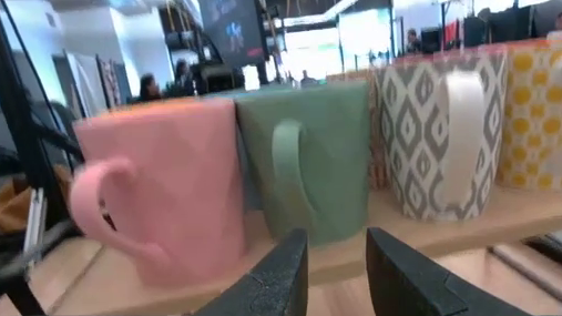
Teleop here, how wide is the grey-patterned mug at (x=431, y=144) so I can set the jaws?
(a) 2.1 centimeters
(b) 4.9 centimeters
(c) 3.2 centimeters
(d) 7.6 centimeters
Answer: d
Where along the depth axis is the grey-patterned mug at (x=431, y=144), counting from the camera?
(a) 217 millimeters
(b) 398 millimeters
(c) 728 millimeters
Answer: a
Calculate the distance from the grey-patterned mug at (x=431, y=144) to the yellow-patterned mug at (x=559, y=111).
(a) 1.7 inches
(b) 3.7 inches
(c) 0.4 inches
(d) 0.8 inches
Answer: b
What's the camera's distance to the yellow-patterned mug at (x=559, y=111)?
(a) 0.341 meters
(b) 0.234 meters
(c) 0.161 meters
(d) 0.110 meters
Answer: b
